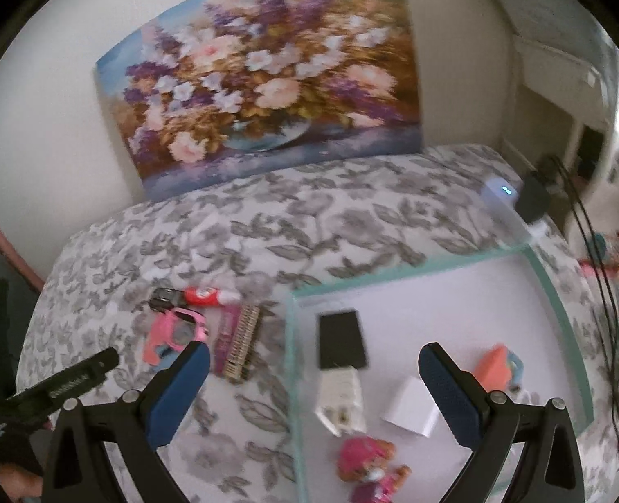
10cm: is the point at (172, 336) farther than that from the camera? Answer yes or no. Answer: Yes.
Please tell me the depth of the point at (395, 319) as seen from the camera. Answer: 22.9cm.
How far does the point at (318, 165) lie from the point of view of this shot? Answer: 43.5cm.
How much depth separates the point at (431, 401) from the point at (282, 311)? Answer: 11.3cm.
